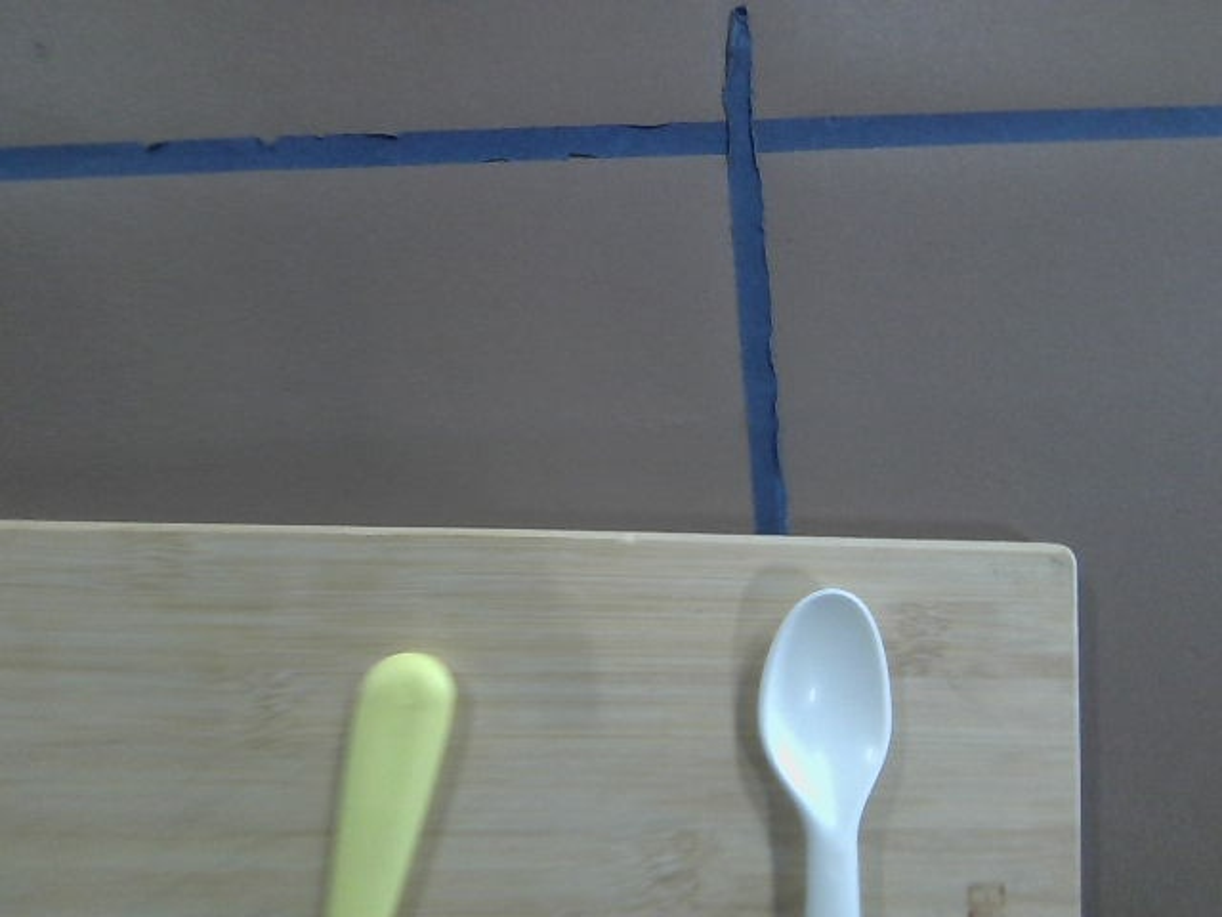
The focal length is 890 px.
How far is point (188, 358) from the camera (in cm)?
24.0
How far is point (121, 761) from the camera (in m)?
0.214
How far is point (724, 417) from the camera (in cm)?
24.8
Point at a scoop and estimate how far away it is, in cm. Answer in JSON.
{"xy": [825, 686], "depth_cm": 22.0}
